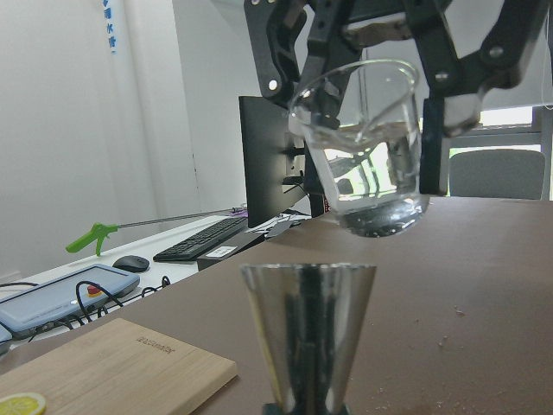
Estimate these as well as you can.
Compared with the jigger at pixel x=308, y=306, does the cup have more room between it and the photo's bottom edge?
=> yes
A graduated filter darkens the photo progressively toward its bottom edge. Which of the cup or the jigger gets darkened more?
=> the jigger
